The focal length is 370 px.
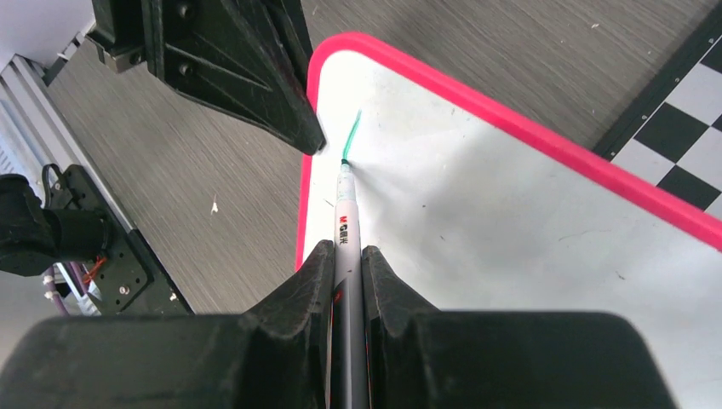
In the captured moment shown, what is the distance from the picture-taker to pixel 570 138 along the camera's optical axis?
1.050 feet

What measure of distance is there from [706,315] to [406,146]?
11.5 centimetres

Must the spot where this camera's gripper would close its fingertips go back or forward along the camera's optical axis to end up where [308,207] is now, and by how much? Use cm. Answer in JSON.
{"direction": "forward", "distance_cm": 7.2}

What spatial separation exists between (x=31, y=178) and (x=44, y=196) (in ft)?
0.128

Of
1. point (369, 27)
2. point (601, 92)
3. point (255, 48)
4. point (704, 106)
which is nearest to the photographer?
point (255, 48)

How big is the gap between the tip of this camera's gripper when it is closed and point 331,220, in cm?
6.9

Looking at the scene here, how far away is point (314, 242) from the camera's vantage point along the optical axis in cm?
24.2

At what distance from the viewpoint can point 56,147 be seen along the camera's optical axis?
49.9 centimetres

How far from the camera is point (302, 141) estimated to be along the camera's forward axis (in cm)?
17.8

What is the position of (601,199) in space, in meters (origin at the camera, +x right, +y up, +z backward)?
(0.078, 0.003, -0.116)

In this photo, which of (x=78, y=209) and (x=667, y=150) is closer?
(x=667, y=150)

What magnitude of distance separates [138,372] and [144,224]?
48.5cm

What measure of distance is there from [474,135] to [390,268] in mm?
56

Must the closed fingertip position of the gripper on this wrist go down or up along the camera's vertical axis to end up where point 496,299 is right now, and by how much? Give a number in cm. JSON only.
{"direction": "down", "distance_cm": 2.4}

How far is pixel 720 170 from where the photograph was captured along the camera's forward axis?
27.0 centimetres

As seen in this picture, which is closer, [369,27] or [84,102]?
[369,27]

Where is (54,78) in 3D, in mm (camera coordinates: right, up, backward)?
(-424, 183, -511)

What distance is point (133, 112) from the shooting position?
1.532 ft

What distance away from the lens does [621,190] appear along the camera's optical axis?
11.1cm

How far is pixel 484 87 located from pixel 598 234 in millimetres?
255

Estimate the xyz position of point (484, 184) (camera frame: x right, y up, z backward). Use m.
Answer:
(0.048, 0.009, -0.138)

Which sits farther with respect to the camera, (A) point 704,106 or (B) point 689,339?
(A) point 704,106

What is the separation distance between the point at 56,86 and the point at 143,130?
0.576 ft

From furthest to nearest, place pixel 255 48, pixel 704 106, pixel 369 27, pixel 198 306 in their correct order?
pixel 198 306
pixel 369 27
pixel 704 106
pixel 255 48

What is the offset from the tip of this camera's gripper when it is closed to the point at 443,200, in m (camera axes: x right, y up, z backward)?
(0.040, 0.022, -0.006)

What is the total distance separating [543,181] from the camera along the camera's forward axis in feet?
0.406

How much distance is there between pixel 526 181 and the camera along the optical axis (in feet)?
0.418
